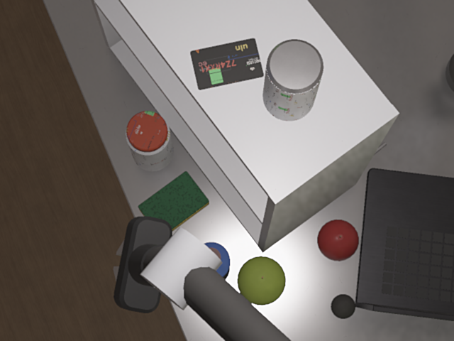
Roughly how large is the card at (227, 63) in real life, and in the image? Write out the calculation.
Physical size ≈ 8.5 cm
Opposite edges: (193, 70), (259, 57)
Apparent size = √((259 - 193)² + (70 - 57)²) = 67 px
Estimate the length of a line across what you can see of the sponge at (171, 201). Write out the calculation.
Physical size ≈ 6.7 cm
Opposite edges: (162, 188), (186, 221)
Apparent size = √((186 - 162)² + (221 - 188)²) = 41 px
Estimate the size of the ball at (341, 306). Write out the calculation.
Physical size ≈ 3.8 cm
Opposite edges: (330, 306), (355, 306)
Apparent size = 355 - 330 = 25 px
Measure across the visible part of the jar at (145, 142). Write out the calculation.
Physical size ≈ 6.7 cm
Opposite edges: (130, 148), (169, 133)
Apparent size = √((169 - 130)² + (148 - 133)²) = 42 px
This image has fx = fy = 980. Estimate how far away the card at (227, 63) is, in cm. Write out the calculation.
Distance from the camera = focal length · physical size / apparent size = 980 · 8.5 / 67 = 124.3 cm
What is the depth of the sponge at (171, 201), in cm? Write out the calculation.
Distance from the camera = focal length · physical size / apparent size = 980 · 6.7 / 41 = 160.1 cm
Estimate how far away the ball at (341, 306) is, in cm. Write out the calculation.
Distance from the camera = focal length · physical size / apparent size = 980 · 3.8 / 25 = 149.0 cm
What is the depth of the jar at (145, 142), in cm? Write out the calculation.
Distance from the camera = focal length · physical size / apparent size = 980 · 6.7 / 42 = 156.3 cm
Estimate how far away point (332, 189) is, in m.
1.47
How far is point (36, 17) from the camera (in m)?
2.72
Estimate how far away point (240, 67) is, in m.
1.24
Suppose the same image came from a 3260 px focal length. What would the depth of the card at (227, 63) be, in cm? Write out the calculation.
Distance from the camera = focal length · physical size / apparent size = 3260 · 8.5 / 67 = 413.6 cm
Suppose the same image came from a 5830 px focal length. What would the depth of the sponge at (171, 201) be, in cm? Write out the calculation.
Distance from the camera = focal length · physical size / apparent size = 5830 · 6.7 / 41 = 952.7 cm
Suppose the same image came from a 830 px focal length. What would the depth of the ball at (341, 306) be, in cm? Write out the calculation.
Distance from the camera = focal length · physical size / apparent size = 830 · 3.8 / 25 = 126.2 cm
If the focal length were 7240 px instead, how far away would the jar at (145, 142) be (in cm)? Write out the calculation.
Distance from the camera = focal length · physical size / apparent size = 7240 · 6.7 / 42 = 1155.0 cm
